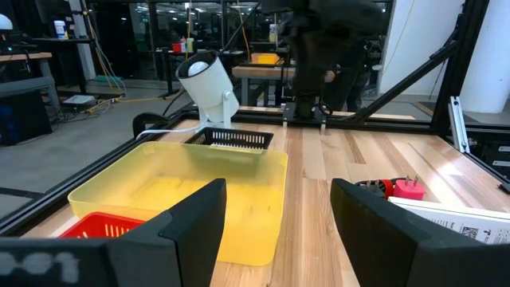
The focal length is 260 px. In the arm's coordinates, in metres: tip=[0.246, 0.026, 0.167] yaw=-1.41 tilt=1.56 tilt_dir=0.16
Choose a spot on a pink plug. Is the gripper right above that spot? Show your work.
Pink plug: at (409, 190)
Going straight down, the gripper lands: below the image
Error right in the image ≈ 0.219 m
Error up in the image ≈ 0.238 m
Image right, in the arm's axes = (cos(yaw), sin(yaw)) = (cos(-1.41), sin(-1.41)) = (0.160, -0.987)
Image up, in the arm's axes = (-sin(yaw), cos(yaw)) = (0.987, 0.160)
Move = error right × image right + error up × image up = 0.219 × (0.160, -0.987) + 0.238 × (0.987, 0.160) = (0.270, -0.178) m
Goal = tip + move = (0.246, 0.026) + (0.270, -0.178) = (0.516, -0.152) m
Distance to move = √(0.270² + (-0.178)²) = 0.323 m
Lined up (within 0.02 m)? 0.323 ≥ 0.02, so no
